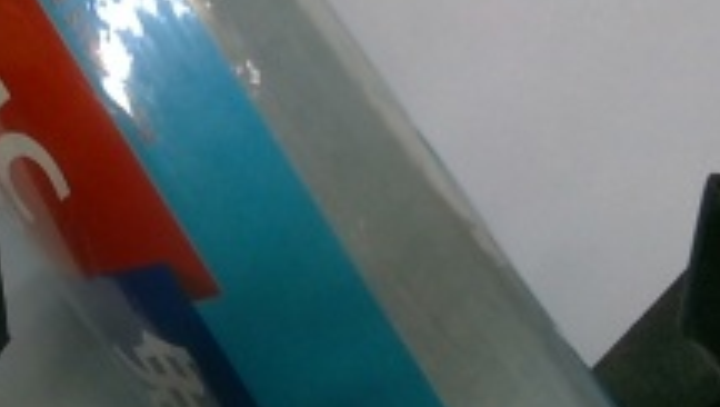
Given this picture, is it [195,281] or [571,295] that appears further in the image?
[571,295]

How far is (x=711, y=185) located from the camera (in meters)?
0.092

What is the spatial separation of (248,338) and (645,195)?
12.9cm

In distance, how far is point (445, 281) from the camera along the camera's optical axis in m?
0.095

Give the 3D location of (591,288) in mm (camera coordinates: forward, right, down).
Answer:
(176, 52, 19)

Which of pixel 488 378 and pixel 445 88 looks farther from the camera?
pixel 445 88

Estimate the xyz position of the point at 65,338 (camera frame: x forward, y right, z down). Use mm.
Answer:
(126, -53, 24)

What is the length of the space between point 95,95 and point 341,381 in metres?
0.045

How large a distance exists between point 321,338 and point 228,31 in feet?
0.127

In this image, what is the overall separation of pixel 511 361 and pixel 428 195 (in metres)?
0.024

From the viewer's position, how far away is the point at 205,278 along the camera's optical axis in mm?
86

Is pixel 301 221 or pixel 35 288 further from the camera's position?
pixel 35 288

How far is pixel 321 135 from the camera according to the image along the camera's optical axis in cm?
9.1

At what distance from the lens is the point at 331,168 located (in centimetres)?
9.0

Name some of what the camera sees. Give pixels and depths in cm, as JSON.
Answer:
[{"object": "roll", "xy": [231, 175], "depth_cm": 8.5}]

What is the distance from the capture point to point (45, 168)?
87 mm

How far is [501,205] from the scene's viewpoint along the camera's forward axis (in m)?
0.168

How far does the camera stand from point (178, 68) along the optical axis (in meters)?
0.084
